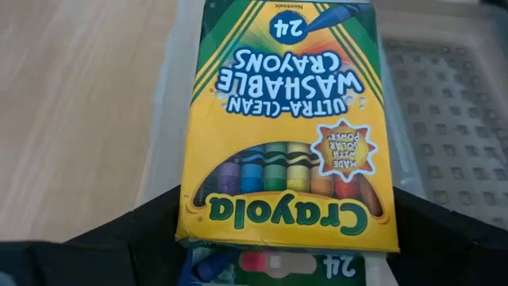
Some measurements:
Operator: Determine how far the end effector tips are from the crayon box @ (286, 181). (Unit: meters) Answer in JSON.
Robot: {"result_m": 0.028}
